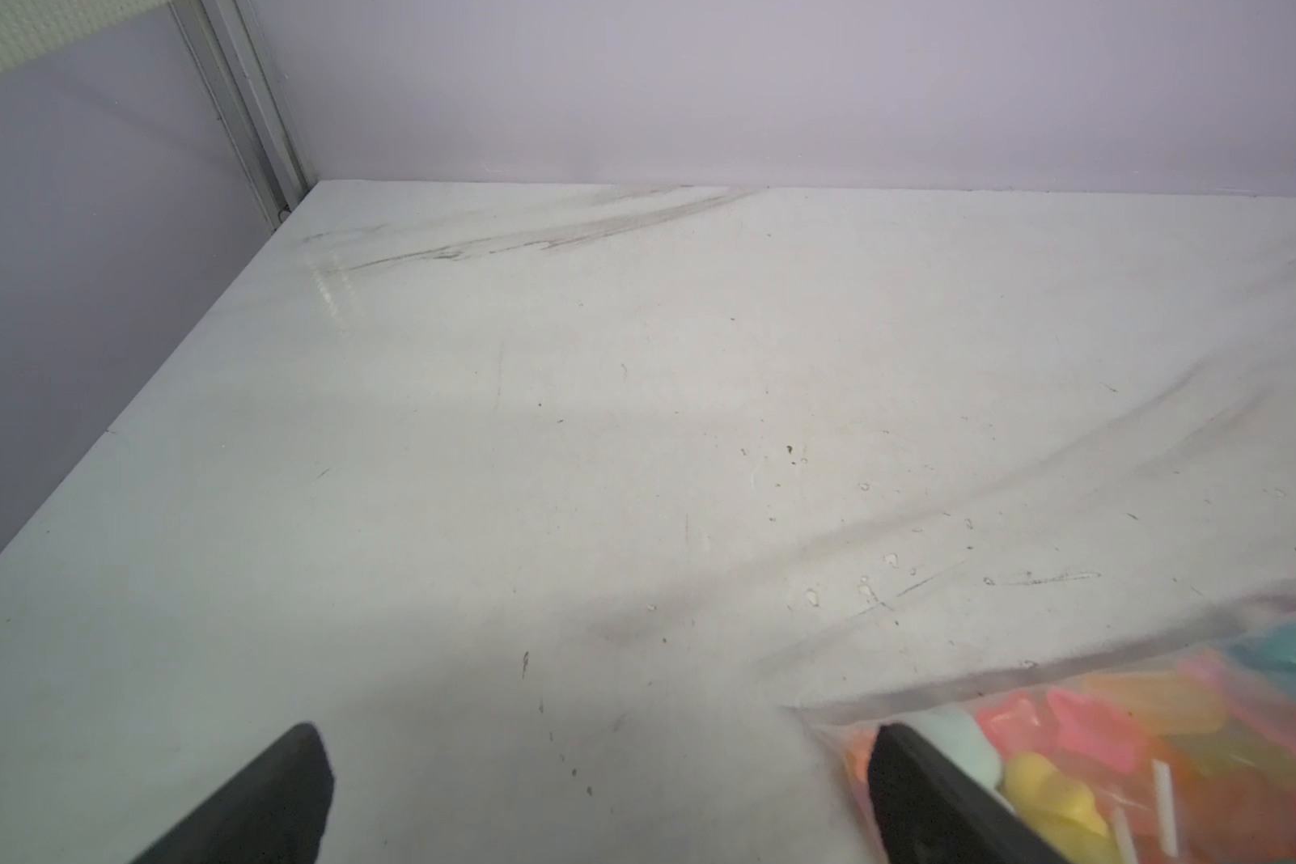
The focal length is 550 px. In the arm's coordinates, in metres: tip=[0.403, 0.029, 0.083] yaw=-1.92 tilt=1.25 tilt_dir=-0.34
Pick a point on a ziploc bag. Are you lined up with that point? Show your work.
Ziploc bag: at (1200, 766)
Where the gripper would land, going straight down: (619, 840)
Gap right in the picture: about 0.143 m
Gap up in the picture: about 0.011 m
Picture right, in the arm's axes = (cos(yaw), sin(yaw)) = (cos(-1.92), sin(-1.92)) = (-0.342, -0.940)
Picture up, in the arm's axes = (-sin(yaw), cos(yaw)) = (0.940, -0.342)
Move = gap right * picture right + gap up * picture up = 0.143 * (-0.342, -0.940) + 0.011 * (0.940, -0.342) = (-0.039, -0.138) m
New position = tip + move = (0.403, 0.029) + (-0.039, -0.138) = (0.364, -0.109) m
Length of the move = sqrt((-0.039)^2 + (-0.138)^2) = 0.143 m
Lined up (within 0.02 m)? 0.143 >= 0.02, so no
